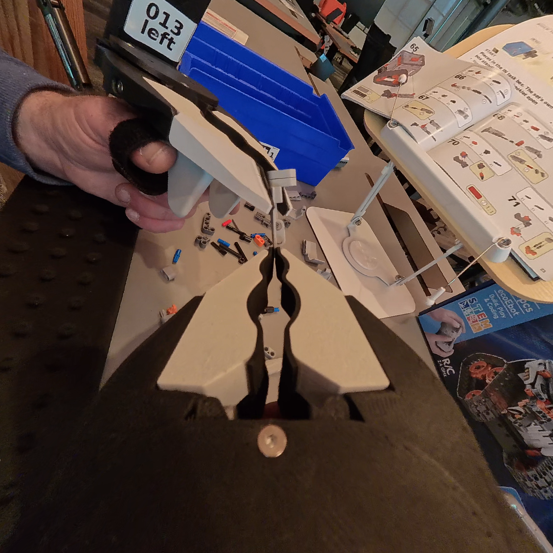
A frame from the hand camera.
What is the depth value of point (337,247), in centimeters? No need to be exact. 42cm
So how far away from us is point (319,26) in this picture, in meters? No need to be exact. 3.90m
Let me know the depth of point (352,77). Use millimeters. 2415mm
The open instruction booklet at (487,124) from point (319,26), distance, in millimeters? 5331mm
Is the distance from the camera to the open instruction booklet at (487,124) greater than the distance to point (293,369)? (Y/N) Y
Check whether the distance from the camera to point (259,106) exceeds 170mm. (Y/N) Y
